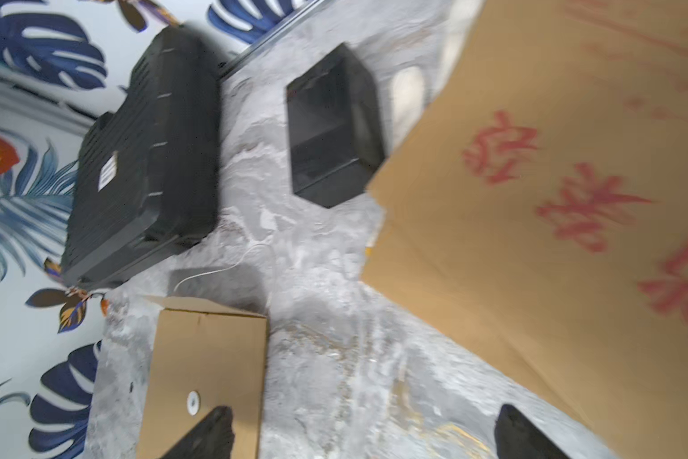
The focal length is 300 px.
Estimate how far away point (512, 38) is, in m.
0.200
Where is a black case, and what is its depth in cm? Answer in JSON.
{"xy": [145, 161], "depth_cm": 36.2}
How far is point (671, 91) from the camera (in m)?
0.150
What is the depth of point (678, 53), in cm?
15.1
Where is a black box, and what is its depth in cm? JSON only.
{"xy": [332, 125], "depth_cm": 23.3}
